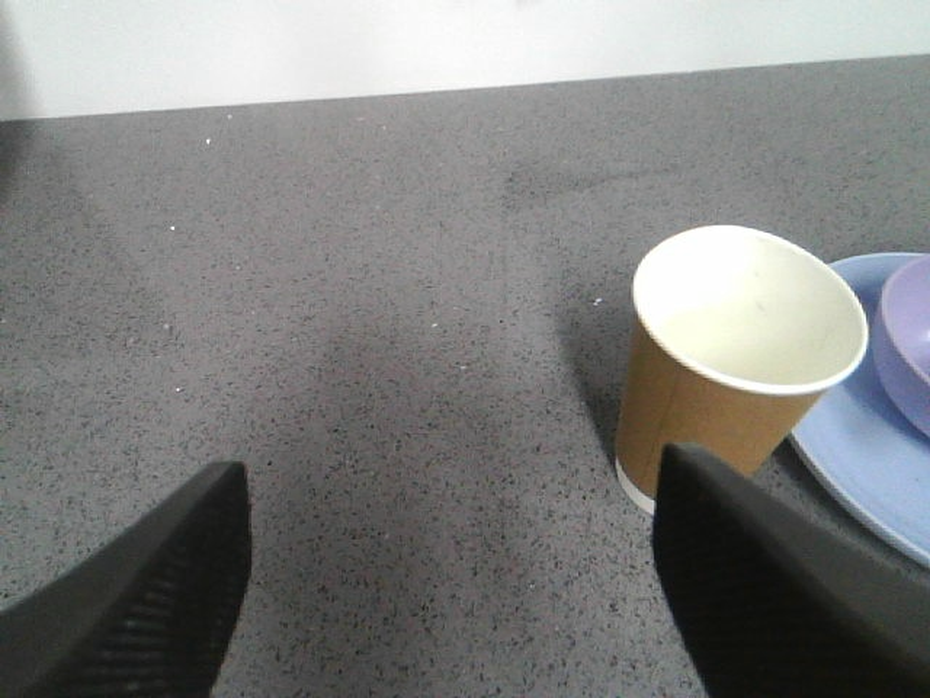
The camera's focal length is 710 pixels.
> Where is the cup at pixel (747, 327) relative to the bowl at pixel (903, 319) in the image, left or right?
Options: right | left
left
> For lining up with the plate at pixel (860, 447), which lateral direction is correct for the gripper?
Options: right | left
right
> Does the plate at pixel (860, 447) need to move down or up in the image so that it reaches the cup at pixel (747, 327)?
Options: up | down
up
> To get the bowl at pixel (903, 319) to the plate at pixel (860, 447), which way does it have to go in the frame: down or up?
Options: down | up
down
